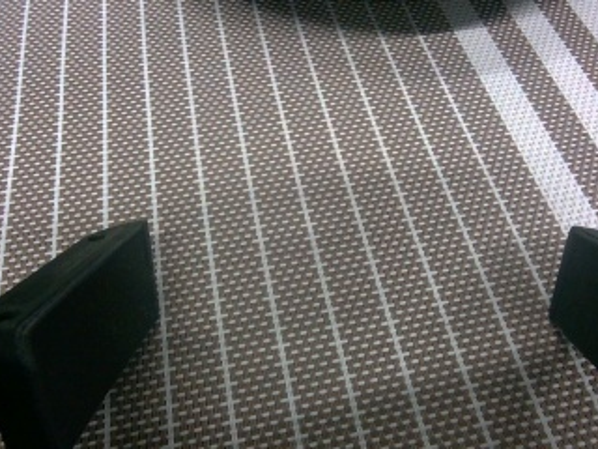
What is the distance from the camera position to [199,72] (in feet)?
0.43

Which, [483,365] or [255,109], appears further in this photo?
[255,109]

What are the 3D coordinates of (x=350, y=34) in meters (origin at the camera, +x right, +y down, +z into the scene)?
(0.017, -0.064, 0.136)

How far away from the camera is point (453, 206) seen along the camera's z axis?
107mm

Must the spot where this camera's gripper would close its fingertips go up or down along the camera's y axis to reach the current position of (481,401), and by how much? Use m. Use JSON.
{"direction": "down", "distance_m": 0.031}

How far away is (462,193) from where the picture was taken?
4.26 inches

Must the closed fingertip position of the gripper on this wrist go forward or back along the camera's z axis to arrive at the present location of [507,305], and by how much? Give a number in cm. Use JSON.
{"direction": "back", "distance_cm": 1.8}

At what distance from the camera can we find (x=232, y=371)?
0.298ft

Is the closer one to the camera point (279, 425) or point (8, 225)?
point (279, 425)

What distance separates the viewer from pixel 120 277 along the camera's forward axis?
7.5cm

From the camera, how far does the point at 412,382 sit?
0.290 ft

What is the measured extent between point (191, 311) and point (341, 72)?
3.35 inches

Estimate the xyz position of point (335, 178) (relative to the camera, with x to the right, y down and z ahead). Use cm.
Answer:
(1.0, -1.3, 11.2)

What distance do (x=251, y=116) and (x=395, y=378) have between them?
0.08 meters

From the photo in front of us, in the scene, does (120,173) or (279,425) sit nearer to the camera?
(279,425)

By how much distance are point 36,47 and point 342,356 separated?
138 millimetres

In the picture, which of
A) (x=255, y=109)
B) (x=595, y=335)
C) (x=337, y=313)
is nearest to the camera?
(x=595, y=335)

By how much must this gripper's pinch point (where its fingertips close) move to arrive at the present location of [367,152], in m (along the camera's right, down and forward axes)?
(0.005, -0.028, 0.002)

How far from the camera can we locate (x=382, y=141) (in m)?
0.12

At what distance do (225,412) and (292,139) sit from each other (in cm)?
7.3

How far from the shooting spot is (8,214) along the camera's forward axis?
110mm

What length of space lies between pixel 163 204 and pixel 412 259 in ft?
0.22

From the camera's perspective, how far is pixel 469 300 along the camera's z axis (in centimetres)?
9.6

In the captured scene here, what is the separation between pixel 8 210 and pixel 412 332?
109mm

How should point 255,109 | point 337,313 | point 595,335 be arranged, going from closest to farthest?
point 595,335 < point 337,313 < point 255,109

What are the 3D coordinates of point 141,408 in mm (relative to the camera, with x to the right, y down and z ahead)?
(-34, 40, 88)

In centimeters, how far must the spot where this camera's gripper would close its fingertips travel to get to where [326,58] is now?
6.4
